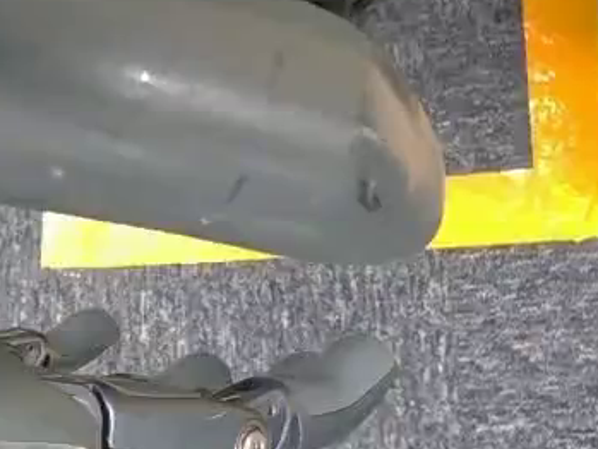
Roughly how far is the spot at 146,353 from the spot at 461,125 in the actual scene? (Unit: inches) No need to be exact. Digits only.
15
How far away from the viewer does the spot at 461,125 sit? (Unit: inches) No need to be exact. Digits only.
28
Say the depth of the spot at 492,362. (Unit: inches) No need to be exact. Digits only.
26
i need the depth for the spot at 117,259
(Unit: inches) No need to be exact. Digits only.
30
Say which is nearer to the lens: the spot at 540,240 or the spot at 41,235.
spot at 540,240
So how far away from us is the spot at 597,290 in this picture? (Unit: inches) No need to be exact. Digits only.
26
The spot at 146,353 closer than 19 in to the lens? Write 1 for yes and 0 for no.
0
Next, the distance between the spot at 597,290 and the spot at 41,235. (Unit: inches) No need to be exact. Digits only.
21
